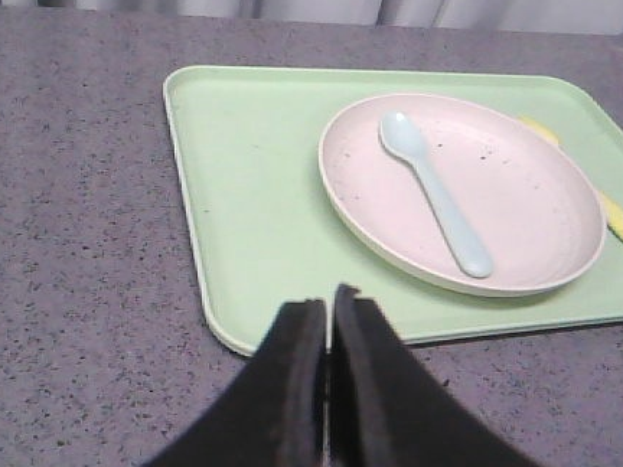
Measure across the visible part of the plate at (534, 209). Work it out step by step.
Real size ≈ 19.4 cm
Opposite edges: (320, 142), (600, 249)
Size in the image = sqrt((600 - 320)^2 + (249 - 142)^2) = 300 px
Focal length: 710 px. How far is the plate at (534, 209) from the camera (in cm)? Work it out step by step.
Depth = focal length * real size / size in the image = 710 * 19.4 / 300 = 45.9 cm
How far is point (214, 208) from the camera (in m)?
0.446
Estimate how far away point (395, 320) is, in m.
0.406
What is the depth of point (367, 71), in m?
0.592
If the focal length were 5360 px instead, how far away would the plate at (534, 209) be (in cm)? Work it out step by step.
Depth = focal length * real size / size in the image = 5360 * 19.4 / 300 = 346.6 cm
